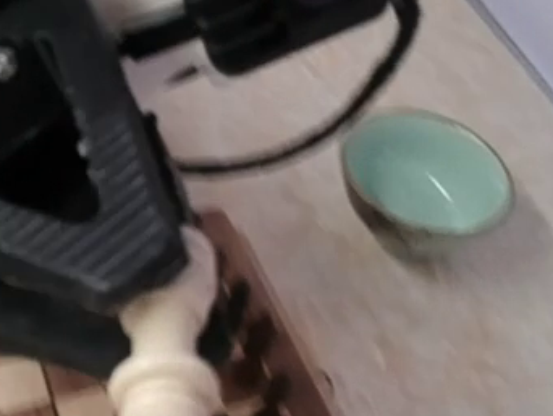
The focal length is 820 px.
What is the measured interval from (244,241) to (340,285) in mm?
70

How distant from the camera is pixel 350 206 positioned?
606 millimetres

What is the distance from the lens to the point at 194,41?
212 mm

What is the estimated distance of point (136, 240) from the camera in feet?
0.394

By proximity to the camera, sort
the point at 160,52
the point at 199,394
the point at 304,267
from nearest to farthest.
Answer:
the point at 199,394 → the point at 160,52 → the point at 304,267

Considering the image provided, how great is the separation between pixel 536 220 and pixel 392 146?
0.135 meters

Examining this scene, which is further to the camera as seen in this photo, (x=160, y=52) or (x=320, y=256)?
(x=320, y=256)

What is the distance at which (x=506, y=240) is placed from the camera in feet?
2.007

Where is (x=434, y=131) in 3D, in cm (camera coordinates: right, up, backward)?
(11.4, 5.5, -59.6)

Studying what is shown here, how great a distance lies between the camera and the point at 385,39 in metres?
0.777

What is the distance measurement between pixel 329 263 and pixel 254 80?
8.00 inches

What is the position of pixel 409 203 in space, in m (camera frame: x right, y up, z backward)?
(0.095, 0.003, -0.587)

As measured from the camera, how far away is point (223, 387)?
45.0 centimetres

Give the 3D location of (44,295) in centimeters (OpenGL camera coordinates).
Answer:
(-4.6, -1.7, -15.9)

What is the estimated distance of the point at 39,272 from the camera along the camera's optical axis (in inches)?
4.87

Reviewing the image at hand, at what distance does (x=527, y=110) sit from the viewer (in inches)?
29.00

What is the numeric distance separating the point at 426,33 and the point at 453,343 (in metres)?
0.373

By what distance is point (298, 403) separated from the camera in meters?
0.452

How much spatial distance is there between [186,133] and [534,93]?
34.1 centimetres

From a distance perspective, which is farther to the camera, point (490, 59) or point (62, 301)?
point (490, 59)

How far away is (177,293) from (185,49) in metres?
0.107

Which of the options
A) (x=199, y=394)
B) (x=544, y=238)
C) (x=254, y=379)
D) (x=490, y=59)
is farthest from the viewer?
(x=490, y=59)

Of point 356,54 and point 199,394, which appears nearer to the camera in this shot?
point 199,394
